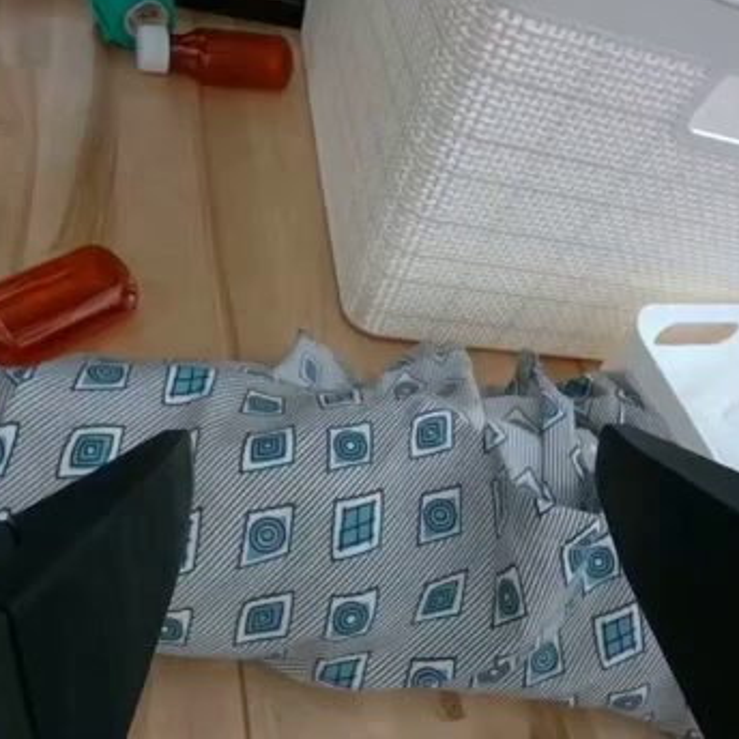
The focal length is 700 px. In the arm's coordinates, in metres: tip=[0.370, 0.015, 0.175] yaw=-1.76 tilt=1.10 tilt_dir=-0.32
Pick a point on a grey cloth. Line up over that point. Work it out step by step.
Grey cloth: at (310, 527)
Where the gripper would land: below the picture
Offset right in the picture ≈ 0.005 m
Offset up in the picture ≈ 0.048 m
Picture right, in the arm's axes = (cos(yaw), sin(yaw)) = (cos(-1.76), sin(-1.76)) = (-0.188, -0.982)
Picture up, in the arm's axes = (-sin(yaw), cos(yaw)) = (0.982, -0.188)
Move = offset right · picture right + offset up · picture up = 0.005 · (-0.188, -0.982) + 0.048 · (0.982, -0.188) = (0.046, -0.014) m
Goal = tip + move = (0.370, 0.015) + (0.046, -0.014) = (0.416, 0.001) m
Distance to move = √(0.046² + (-0.014)²) = 0.048 m
Lined up to begin with (within 0.02 m)? 0.048 ≥ 0.02, so no
